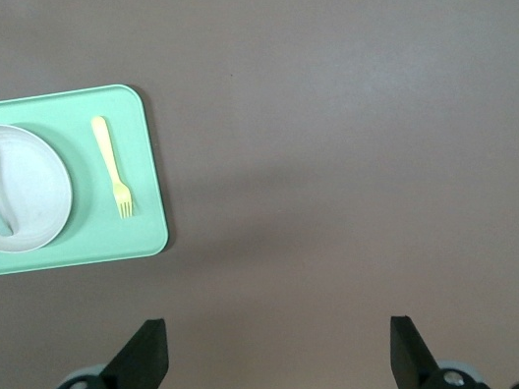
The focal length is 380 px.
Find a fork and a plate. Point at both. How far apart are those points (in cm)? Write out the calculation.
Fork: pixel (99, 126), depth ≈ 56.8 cm
Plate: pixel (31, 190), depth ≈ 58.7 cm
Offset in the image plane ≈ 15.2 cm
Depth offset = 58.7 - 56.8 = 1.9 cm
Distance = √(offset in the image plane² + depth offset²) = √(15.2² + 1.9²) = 15.3 cm
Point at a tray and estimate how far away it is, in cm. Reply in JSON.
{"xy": [95, 236], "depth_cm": 60.0}
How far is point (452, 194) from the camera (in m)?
0.581
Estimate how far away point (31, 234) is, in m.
0.598
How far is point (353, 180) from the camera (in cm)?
58.1
